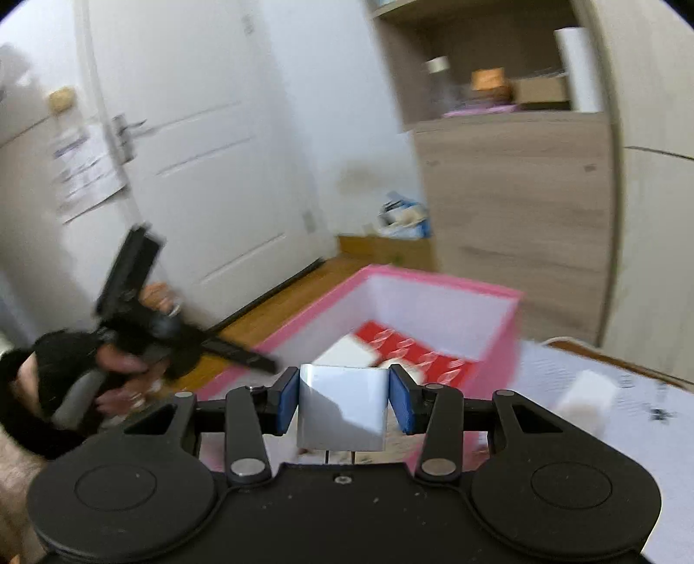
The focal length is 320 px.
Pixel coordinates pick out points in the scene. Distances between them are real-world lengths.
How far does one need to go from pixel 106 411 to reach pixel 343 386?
0.716 feet

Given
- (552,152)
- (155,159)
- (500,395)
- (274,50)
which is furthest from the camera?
(274,50)

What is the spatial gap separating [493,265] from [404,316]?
40.4cm

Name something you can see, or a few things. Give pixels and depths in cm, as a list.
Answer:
- pink box (434,282): 35.2 cm
- white door (195,152): 114.0 cm
- small white box (343,408): 12.2 cm

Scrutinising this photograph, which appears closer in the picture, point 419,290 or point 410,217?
point 419,290

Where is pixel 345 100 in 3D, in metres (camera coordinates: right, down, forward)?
(0.016, -0.852, 1.171)

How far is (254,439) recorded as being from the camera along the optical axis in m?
0.067

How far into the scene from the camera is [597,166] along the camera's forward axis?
1.290 ft

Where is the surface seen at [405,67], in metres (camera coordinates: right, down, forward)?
(0.159, -0.581, 0.634)

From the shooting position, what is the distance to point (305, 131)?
1435 mm

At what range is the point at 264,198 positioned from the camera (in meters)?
1.419

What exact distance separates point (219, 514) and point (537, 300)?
29.71 inches

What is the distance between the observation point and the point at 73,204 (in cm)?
84.8

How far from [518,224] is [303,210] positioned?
1.183 meters

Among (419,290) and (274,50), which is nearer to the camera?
(419,290)

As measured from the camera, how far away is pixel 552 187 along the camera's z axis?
0.486m

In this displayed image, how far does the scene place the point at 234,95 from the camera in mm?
1173

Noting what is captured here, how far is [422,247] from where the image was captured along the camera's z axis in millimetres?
931
